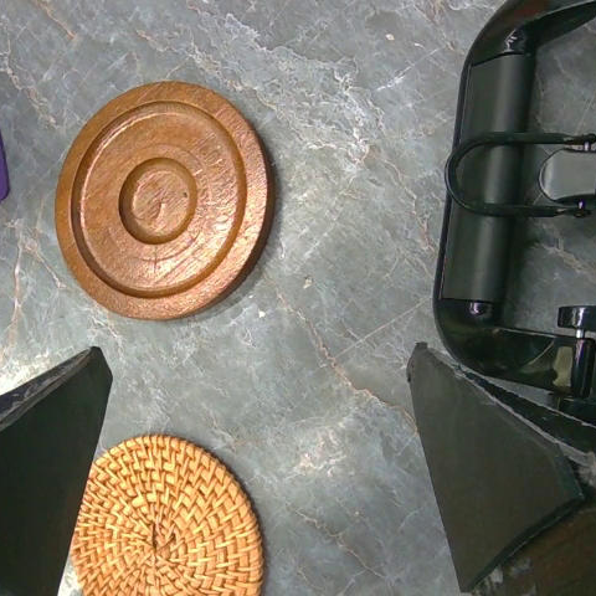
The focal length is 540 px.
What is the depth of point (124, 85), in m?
0.27
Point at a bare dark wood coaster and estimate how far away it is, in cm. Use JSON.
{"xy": [165, 199], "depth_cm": 24.9}
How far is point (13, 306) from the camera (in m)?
0.28
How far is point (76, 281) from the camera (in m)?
0.27
